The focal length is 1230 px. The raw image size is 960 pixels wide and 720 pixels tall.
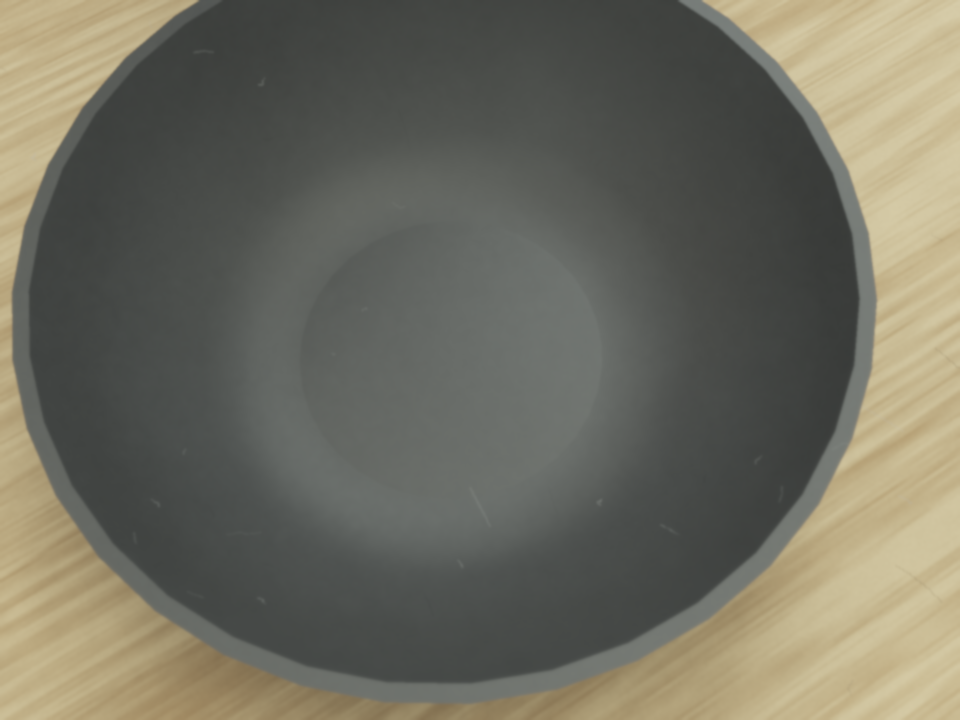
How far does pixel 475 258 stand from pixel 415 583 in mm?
73

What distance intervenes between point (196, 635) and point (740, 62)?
14.4cm

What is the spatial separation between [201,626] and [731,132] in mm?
137

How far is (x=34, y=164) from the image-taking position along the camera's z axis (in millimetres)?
277

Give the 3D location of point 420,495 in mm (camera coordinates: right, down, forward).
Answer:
(-12, 27, 241)

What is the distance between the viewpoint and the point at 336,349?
25.4cm

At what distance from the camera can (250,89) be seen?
0.252 m

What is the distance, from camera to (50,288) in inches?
8.68

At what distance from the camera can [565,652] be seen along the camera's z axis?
19.6 centimetres

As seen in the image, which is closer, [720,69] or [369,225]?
[720,69]

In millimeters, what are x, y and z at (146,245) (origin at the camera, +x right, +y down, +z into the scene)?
(-66, -23, 242)

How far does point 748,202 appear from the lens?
24.1 cm

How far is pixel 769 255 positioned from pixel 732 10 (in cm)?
8.3

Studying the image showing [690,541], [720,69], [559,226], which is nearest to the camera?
[690,541]

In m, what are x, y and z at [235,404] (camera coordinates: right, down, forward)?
(-0.049, 0.009, 0.246)

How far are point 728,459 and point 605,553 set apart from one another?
28mm

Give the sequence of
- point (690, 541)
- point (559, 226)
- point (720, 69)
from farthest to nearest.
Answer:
point (559, 226)
point (720, 69)
point (690, 541)

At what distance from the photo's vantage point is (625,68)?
252mm

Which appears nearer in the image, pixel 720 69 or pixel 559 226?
pixel 720 69

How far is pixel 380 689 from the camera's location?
188 mm

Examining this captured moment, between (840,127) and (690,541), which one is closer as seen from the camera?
(690,541)

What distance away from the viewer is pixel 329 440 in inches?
9.69

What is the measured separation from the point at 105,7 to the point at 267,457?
4.95 inches
